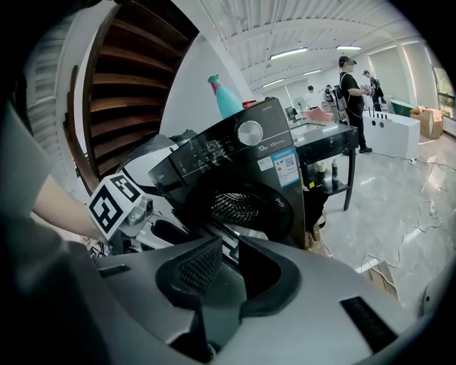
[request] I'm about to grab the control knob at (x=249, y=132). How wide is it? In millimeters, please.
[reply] 64 mm
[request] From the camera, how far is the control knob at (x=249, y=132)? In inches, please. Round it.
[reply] 10 in
